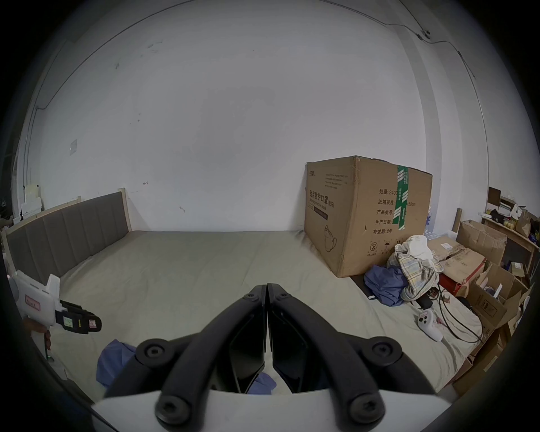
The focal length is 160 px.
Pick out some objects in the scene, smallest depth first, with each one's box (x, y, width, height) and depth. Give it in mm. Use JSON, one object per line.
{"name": "blue cloth", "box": [364, 266, 45, 40], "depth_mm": 453}
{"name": "large cardboard box", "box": [305, 156, 127, 121], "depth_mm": 537}

